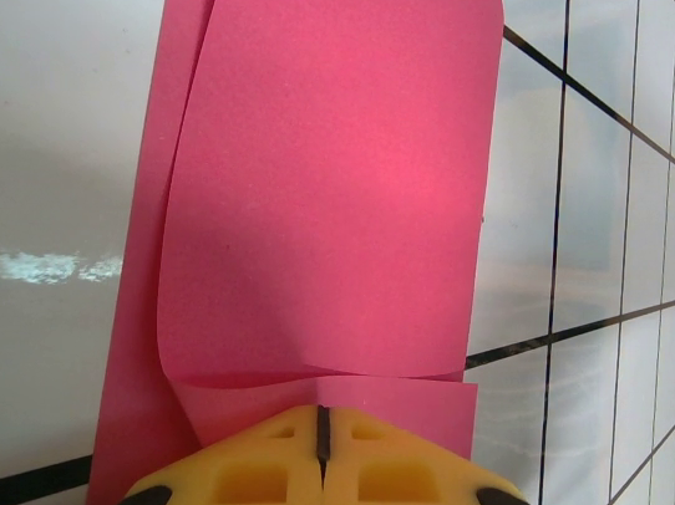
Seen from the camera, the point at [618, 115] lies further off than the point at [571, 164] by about 4 centimeters.
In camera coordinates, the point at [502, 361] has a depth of 16 centimeters.
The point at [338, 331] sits 10 centimeters from the camera.
